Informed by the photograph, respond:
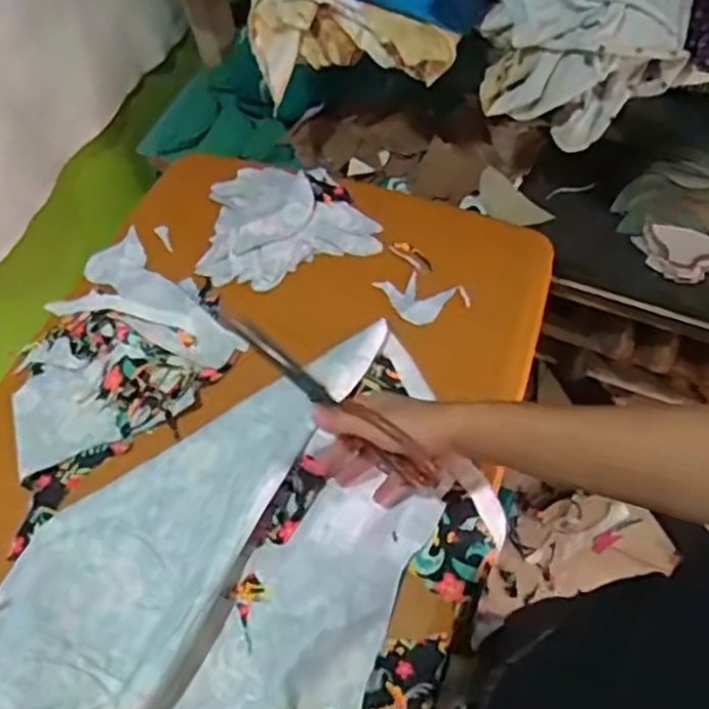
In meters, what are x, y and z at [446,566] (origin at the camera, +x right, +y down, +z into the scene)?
(0.077, 0.174, 0.596)

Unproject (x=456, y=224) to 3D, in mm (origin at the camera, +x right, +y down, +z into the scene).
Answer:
(112, -143, 783)

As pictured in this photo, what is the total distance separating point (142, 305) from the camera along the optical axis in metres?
0.765

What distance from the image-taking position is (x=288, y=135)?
1.014 m

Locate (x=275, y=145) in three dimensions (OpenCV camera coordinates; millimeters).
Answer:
(-111, -297, 1030)

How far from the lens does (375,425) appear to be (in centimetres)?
51.2

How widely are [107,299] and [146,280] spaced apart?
4.6cm

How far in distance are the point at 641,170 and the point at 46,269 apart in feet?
2.814

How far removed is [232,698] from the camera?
558mm

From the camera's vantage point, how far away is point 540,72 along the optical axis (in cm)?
69.7

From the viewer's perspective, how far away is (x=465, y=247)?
76.6 centimetres

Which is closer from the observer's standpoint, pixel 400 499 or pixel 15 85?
pixel 400 499

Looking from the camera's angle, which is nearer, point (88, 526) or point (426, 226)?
point (88, 526)

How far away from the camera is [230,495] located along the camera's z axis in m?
0.618

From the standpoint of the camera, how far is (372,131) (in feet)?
3.235

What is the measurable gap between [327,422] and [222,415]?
0.562 feet

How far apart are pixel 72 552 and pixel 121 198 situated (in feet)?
2.300

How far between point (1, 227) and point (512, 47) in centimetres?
66.6

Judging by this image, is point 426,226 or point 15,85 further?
point 15,85

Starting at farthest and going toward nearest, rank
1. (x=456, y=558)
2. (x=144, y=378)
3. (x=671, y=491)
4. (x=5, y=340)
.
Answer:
1. (x=5, y=340)
2. (x=144, y=378)
3. (x=456, y=558)
4. (x=671, y=491)

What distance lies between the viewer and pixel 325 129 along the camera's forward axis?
38.92 inches

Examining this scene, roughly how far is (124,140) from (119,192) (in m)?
0.081

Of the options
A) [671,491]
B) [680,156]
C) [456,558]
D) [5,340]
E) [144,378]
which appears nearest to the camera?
[671,491]
